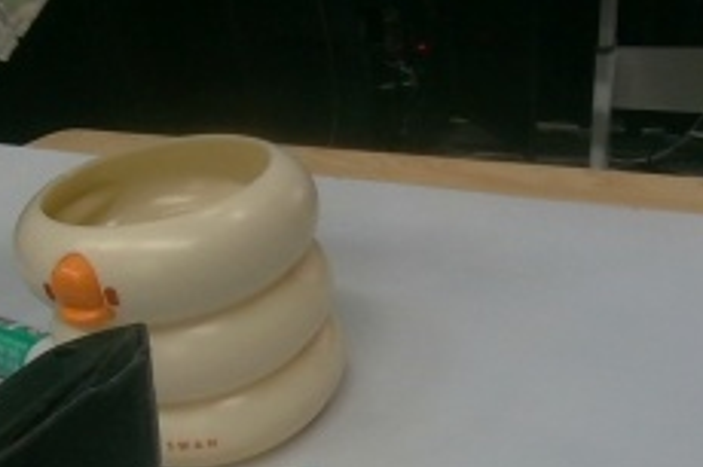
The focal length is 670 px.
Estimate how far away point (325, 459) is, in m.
0.25
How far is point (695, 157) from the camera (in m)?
1.90
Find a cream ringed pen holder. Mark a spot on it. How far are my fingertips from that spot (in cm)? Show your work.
Where the fingertips would meet: at (464, 352), depth ≈ 11.2 cm
Cream ringed pen holder: at (166, 245), depth ≈ 19.2 cm
Forward = object depth − fingertip depth = 19.2 − 11.2 = 8.0 cm
Right of the fingertips ≈ -8.0 cm
Down from the fingertips ≈ -2.6 cm
Distance = √(forward² + right² + down²) = √(8.0² + (-8.0)² + (-2.6)²) = 11.6 cm
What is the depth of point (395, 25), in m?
1.78
